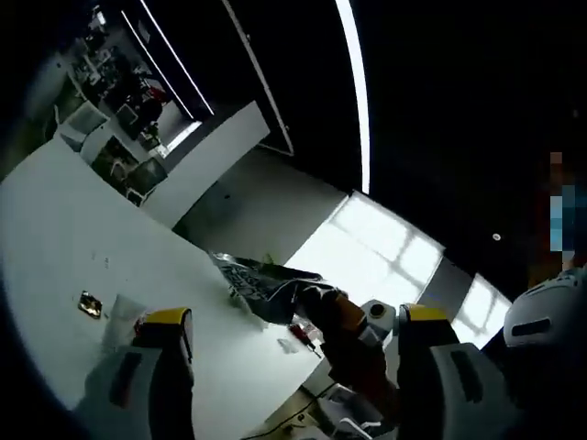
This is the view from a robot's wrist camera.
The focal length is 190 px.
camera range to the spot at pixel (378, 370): 20.4 cm
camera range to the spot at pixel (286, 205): 315.9 cm
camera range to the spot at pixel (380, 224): 268.0 cm
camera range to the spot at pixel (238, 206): 338.1 cm
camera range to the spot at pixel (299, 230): 289.8 cm
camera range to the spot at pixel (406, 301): 206.1 cm
